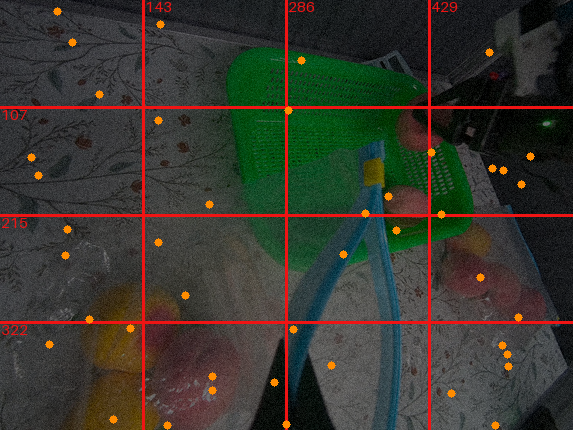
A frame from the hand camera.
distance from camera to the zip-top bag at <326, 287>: 8.0 cm
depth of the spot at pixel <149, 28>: 35.8 cm
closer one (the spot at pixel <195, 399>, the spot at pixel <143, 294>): The spot at pixel <195, 399>
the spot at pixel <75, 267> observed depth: 25.4 cm
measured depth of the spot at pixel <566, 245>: 53.8 cm
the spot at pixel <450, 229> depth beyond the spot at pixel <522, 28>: 12.6 cm
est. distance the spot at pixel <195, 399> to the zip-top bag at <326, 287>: 18.9 cm
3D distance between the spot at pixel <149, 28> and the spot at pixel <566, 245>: 92.8 cm
